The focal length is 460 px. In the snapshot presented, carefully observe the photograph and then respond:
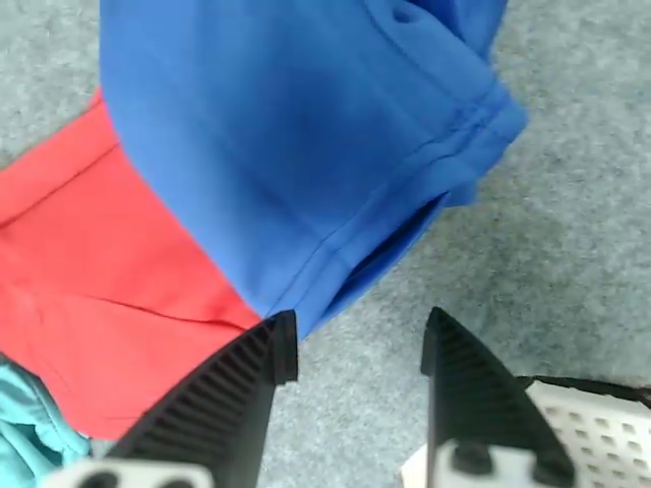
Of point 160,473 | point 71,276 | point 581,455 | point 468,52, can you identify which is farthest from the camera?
point 71,276

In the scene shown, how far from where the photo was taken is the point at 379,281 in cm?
22.5

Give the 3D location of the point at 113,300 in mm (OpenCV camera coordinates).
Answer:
(-108, 28, 236)

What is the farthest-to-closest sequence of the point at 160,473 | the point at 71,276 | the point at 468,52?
the point at 71,276, the point at 468,52, the point at 160,473

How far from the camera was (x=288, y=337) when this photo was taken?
123mm

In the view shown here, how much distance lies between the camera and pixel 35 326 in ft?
0.804

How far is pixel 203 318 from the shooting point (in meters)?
0.232

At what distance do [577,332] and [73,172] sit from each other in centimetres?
25.5

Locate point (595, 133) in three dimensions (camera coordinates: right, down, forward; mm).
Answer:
(116, -48, 197)

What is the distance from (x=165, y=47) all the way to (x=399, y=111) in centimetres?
11.1

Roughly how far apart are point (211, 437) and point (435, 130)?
0.152 metres

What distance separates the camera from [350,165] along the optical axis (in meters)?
0.203

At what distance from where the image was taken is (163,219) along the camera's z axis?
0.230m

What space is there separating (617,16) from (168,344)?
0.831ft

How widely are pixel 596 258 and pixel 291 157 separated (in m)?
0.144

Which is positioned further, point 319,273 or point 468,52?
point 319,273

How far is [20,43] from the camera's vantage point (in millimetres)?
236

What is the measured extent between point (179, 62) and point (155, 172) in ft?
0.171

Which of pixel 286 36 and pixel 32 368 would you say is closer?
pixel 286 36

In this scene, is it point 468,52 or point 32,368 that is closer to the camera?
point 468,52

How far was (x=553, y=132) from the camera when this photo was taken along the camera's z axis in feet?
0.657

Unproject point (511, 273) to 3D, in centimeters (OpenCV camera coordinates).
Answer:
(8.7, 1.3, 21.4)

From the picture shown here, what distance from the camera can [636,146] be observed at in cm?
19.5
